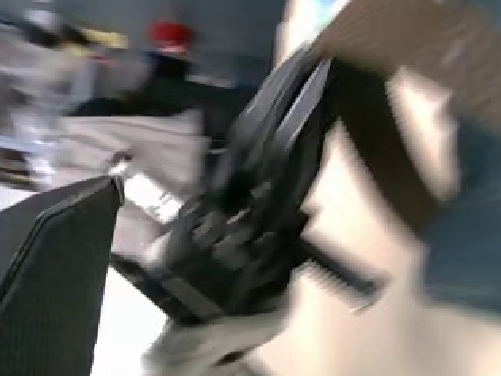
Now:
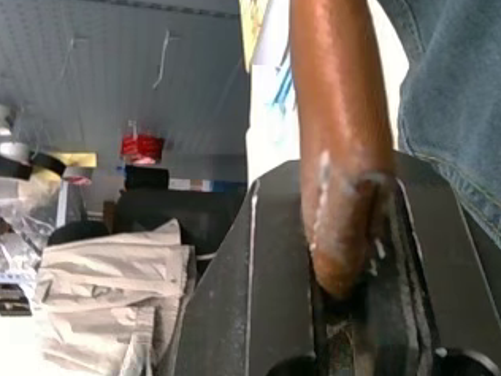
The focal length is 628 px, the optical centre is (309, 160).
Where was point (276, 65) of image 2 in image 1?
out of view
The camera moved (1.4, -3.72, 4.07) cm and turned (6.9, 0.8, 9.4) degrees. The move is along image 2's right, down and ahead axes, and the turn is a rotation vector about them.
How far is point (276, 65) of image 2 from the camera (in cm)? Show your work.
In image 1: out of view, so can't triangulate
Estimated depth ≈ 58.5 cm
